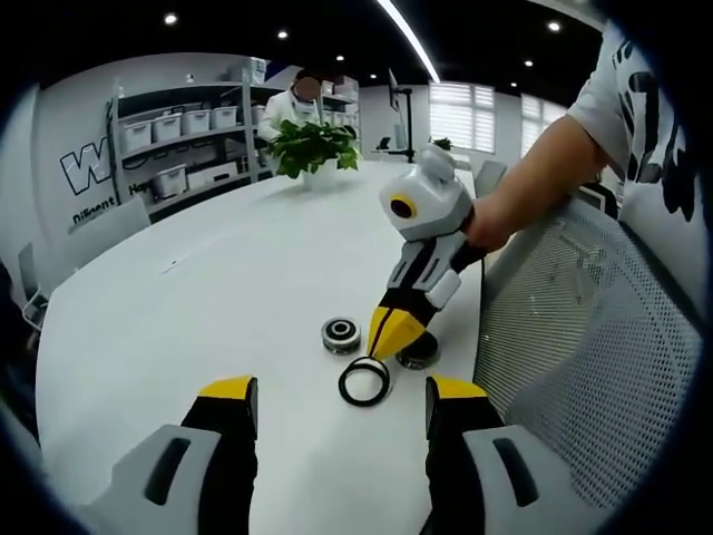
I'm trying to tell which is farther from the camera, the point at (x=345, y=292) or the point at (x=412, y=463).
Options: the point at (x=412, y=463) | the point at (x=345, y=292)
the point at (x=345, y=292)
I'm trying to tell which is farther from the camera, the point at (x=264, y=208) or the point at (x=235, y=146).
Options: the point at (x=264, y=208) | the point at (x=235, y=146)
the point at (x=235, y=146)
I'm trying to tell which is farther from the camera, the point at (x=234, y=265) or the point at (x=215, y=249).
Options: the point at (x=234, y=265) | the point at (x=215, y=249)
the point at (x=215, y=249)
How much distance separates the camera from the point at (x=298, y=421)?
Options: 10.4 centimetres | 17.5 centimetres
17.5 centimetres
